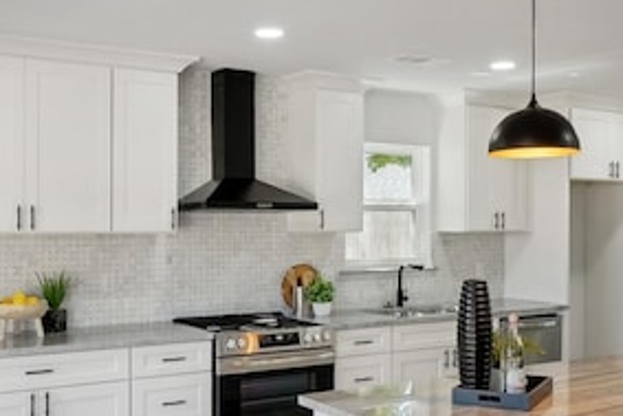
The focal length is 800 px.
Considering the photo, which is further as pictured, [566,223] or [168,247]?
[566,223]

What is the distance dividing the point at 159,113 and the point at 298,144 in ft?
3.23

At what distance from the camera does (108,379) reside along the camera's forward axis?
4069 millimetres

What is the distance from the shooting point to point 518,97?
601 centimetres

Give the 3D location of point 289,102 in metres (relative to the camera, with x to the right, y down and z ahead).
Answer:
(-0.14, -0.68, 5.20)

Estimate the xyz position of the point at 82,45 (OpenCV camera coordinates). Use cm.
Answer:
(-120, -85, 423)

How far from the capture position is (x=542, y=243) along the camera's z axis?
616 cm

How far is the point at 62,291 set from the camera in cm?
440

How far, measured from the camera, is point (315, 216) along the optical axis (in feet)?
16.7

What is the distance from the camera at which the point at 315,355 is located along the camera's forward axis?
4661 millimetres

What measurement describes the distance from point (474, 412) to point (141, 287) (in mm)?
2747

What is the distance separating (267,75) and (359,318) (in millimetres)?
1667

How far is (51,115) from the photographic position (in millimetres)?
4225

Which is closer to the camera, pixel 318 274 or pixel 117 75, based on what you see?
pixel 117 75

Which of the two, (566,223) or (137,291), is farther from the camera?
(566,223)

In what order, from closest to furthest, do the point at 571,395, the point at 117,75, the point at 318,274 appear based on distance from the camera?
the point at 571,395, the point at 117,75, the point at 318,274

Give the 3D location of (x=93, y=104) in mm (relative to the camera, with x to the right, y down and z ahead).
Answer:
(-1181, -559, 4347)

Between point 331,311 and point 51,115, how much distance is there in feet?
7.28

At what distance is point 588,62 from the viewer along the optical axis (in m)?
4.71

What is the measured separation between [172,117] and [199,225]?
756mm

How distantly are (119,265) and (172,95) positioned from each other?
1044 millimetres

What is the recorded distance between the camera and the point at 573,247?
23.1ft

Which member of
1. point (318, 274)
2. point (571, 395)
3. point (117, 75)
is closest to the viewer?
point (571, 395)
